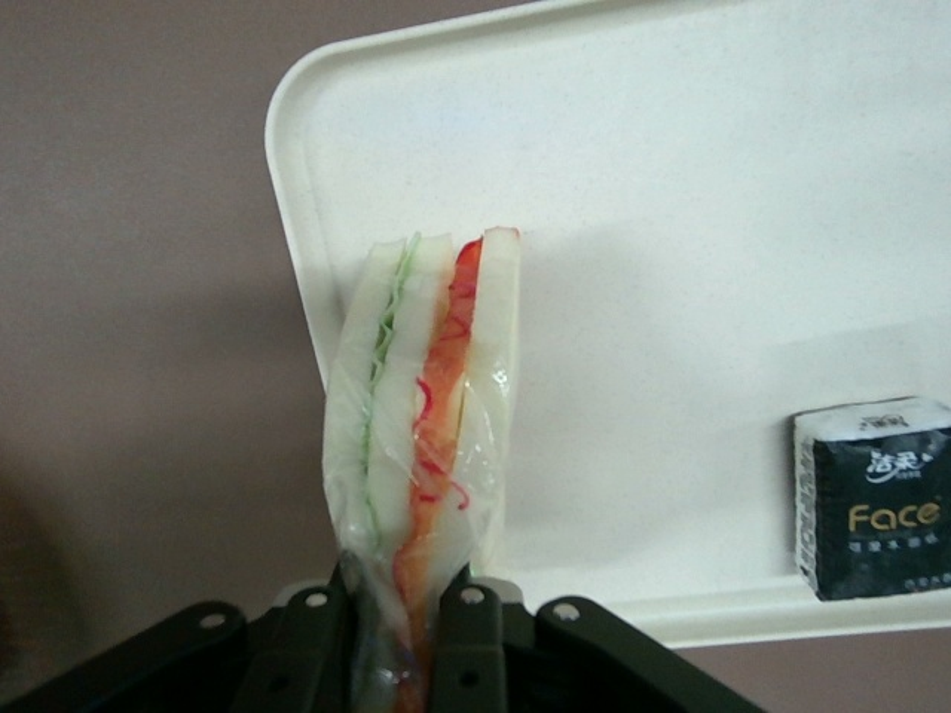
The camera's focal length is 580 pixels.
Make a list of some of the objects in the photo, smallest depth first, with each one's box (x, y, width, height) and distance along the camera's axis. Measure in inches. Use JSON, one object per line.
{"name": "black tissue pack", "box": [793, 397, 158, 203], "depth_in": 8.2}
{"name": "white tray", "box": [266, 0, 685, 646], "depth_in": 8.5}

